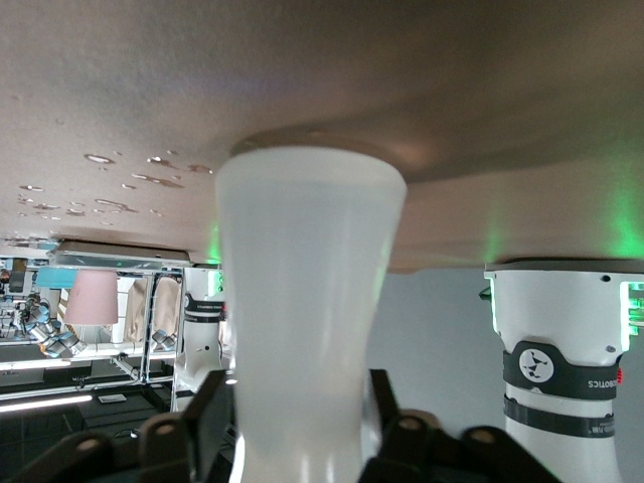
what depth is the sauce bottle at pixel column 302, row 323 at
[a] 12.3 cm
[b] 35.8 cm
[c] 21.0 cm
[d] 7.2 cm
a
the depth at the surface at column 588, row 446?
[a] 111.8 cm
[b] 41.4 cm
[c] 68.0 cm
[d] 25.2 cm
b
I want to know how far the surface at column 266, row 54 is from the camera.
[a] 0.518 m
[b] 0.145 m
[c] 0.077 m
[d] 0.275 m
c
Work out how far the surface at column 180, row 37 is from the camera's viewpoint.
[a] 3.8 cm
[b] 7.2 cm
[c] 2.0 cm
b
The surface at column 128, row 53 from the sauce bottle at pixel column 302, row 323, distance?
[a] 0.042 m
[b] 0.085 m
b
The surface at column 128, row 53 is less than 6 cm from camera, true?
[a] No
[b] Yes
a
